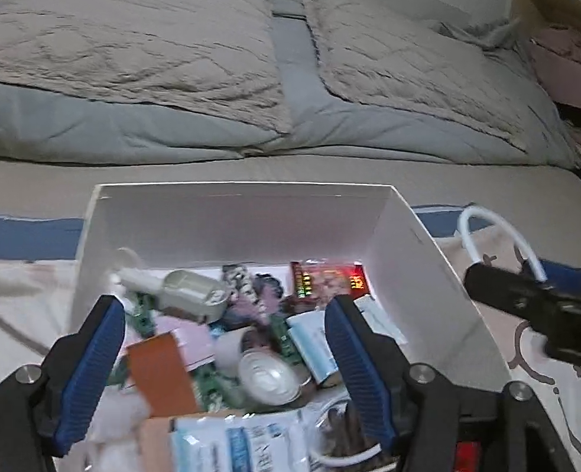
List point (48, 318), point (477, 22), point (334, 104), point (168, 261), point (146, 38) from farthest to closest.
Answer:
point (477, 22) → point (334, 104) → point (146, 38) → point (168, 261) → point (48, 318)

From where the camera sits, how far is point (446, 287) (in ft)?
1.024

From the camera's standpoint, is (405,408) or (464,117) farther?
(464,117)

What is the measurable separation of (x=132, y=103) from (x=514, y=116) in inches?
40.03

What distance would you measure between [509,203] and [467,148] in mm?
183

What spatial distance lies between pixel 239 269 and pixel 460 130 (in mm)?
733

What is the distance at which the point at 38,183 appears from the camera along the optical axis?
0.463m

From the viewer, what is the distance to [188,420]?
0.222 meters

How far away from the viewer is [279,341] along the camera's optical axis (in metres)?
0.309

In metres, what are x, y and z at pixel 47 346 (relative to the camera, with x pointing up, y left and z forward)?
(-0.110, 0.222, 0.274)

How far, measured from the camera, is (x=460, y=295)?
0.966 ft

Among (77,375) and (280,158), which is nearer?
(77,375)

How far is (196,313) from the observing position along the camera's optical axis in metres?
0.313

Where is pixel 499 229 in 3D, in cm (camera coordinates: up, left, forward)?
(0.5, -36.8, 55.8)

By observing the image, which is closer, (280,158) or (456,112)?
(280,158)

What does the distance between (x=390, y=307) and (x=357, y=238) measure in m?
0.089

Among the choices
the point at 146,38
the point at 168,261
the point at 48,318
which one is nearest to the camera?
the point at 48,318

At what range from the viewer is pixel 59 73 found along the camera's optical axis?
0.477m

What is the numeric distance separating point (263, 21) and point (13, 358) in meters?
0.806

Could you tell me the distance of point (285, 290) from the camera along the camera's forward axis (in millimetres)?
392

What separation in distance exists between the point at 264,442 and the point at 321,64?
776mm

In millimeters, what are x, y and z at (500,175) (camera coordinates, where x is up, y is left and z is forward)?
(143, -565, 840)

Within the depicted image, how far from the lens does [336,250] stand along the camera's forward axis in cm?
42.6
